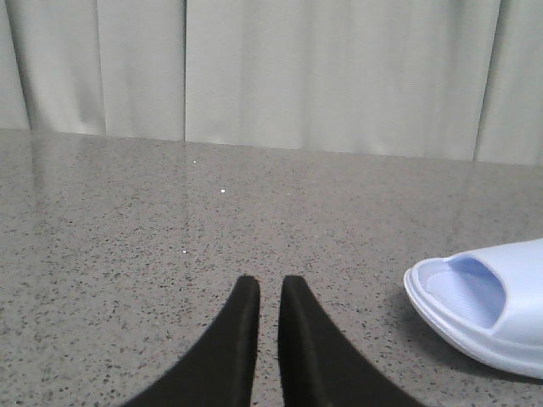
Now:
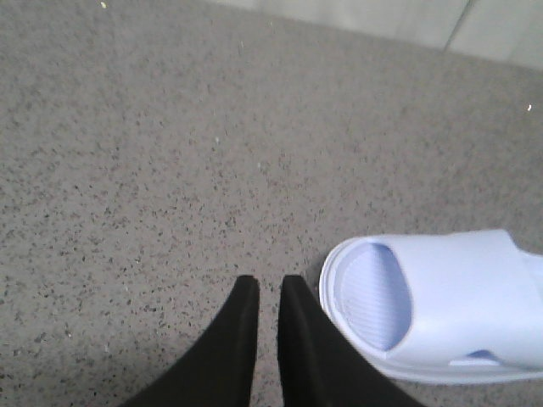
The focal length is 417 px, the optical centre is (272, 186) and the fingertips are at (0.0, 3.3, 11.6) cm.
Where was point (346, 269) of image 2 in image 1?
[428, 278]
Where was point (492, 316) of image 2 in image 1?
out of view
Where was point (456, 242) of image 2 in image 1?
[539, 244]
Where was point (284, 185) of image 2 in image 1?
[351, 243]
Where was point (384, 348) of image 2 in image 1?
[485, 326]
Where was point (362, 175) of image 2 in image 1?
[425, 236]
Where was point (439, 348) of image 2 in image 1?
out of view
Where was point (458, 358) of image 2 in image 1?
out of view
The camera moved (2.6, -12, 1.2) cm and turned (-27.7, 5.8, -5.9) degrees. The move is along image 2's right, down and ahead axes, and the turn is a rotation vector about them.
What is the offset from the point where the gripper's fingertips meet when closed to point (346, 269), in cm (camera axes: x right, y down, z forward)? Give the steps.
Same point in image 1: (428, 278)
Lens distortion: small
Without the rotation = (428, 278) rotated by (27.7, -5.8, 5.9) degrees = (382, 86)
Disparity in y = 86 - 269 = -183 px
Pixels from centre = 86 - 186 = -100 px
Depth = (focal length × move down - pixels from centre × move ahead) / disparity = (417 × (-12) - (-100) × 1.2) / (-183) = (-5004 - (-120)) / (-183) = -4884 / (-183) = 26.7 cm
Right of the camera = (x - centre x) × depth / focal length = (346 - 272) × 26.7 / 417 = 4.7 cm
Down from the camera = (y - centre y) × depth / focal length = (269 - 186) × 26.7 / 417 = 5.3 cm
Offset = (right, down, depth) - fingertips = (4.7, 5.3, 26.7) - (0.0, 3.3, 11.6) = (4.7, 2.0, 15.1) cm
Would closing now pinch that exact spot? no
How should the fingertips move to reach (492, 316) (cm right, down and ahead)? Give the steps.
Same point in image 1: out of view, so can't triangulate
Depth ≈ 23.5 cm
Right of the camera ≈ 12.3 cm
Down from the camera ≈ 7.2 cm
Offset = (right, down, depth) - fingertips = (12.3, 7.2, 23.5) - (0.0, 3.3, 11.6) = (12.3, 3.9, 11.9) cm
Would closing now pinch that exact spot? no
